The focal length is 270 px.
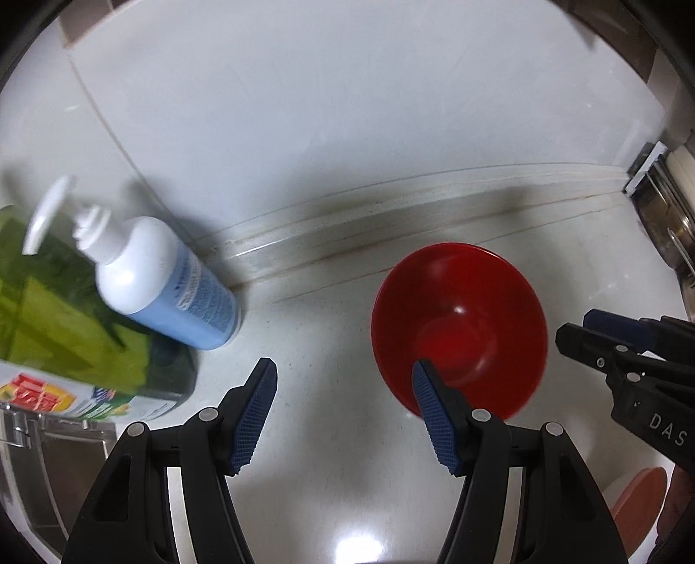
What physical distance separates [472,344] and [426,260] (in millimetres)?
75

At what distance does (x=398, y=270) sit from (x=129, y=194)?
180 millimetres

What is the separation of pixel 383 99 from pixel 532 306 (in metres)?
0.161

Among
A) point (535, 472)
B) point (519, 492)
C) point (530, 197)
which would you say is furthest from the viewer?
point (530, 197)

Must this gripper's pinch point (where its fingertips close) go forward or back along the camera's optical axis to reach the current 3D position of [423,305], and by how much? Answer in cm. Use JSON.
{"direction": "forward", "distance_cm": 5.0}

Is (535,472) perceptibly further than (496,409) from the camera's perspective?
No

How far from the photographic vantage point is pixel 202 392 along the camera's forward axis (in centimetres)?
19.4

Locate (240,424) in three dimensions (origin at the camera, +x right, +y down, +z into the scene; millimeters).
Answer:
(-33, 41, 73)

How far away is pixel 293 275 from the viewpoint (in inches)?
9.15

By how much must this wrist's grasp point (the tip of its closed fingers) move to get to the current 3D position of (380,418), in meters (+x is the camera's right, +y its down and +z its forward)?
(0.027, 0.056, 0.050)

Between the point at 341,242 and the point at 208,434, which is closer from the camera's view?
the point at 208,434

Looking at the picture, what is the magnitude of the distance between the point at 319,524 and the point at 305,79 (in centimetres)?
28.8

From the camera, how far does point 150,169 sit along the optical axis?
4.46 inches

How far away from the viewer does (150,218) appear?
0.371 ft

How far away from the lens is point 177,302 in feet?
0.422

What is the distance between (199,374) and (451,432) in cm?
20.7

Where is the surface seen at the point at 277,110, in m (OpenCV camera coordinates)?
(-0.036, -0.100, 0.116)

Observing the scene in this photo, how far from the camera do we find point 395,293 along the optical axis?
0.525 feet

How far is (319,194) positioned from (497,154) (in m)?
0.163

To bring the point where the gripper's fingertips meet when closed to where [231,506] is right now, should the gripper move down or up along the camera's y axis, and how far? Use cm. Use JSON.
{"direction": "down", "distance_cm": 1.7}

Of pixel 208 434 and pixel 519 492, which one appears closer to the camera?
pixel 208 434

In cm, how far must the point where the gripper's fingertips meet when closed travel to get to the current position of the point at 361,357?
7.2

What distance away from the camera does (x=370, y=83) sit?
0.373ft

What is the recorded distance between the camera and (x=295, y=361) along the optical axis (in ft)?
0.662

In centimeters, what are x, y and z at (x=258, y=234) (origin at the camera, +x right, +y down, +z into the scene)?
(-6.7, -4.8, 19.7)

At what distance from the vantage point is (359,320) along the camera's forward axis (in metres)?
0.212

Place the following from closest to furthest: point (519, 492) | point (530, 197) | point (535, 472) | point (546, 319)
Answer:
1. point (535, 472)
2. point (519, 492)
3. point (546, 319)
4. point (530, 197)
